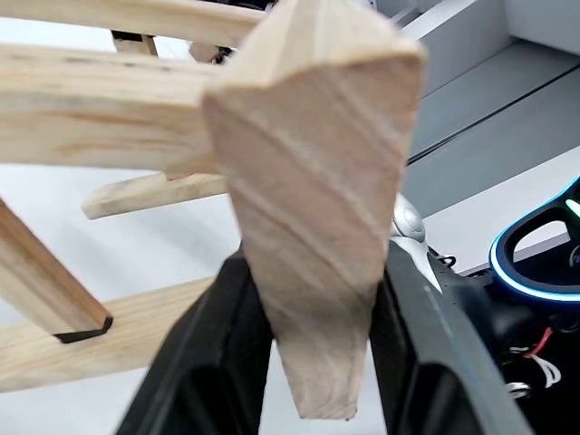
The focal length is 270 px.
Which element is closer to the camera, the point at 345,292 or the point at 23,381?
the point at 345,292

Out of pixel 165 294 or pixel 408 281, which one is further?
pixel 165 294

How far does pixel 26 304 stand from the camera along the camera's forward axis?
9.8 centimetres

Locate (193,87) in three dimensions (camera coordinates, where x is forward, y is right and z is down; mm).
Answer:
(62, -24, -33)

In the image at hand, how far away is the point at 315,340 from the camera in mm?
73

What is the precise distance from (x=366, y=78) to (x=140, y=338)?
0.406 ft

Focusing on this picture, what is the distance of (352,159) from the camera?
0.175ft

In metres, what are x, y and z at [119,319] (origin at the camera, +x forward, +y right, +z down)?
(0.120, -0.080, 0.038)

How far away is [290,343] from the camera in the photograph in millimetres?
75

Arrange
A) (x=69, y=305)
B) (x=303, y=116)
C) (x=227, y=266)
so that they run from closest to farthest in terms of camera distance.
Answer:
(x=303, y=116)
(x=227, y=266)
(x=69, y=305)

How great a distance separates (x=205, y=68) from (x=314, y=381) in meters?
0.10

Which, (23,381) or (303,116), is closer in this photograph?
(303,116)

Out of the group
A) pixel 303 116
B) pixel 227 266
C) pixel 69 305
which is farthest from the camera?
pixel 69 305

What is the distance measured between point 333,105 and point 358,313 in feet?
0.16

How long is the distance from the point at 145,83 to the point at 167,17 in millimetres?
103

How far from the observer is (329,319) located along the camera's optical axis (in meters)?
0.07

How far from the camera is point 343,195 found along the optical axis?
0.06 m

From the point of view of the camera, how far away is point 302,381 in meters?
0.09

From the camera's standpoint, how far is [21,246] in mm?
89

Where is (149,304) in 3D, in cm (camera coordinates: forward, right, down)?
(12.6, -7.0, 3.3)

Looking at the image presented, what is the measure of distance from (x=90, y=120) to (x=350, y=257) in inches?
2.57

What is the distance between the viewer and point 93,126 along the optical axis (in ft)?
0.20

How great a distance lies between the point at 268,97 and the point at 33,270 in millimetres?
103
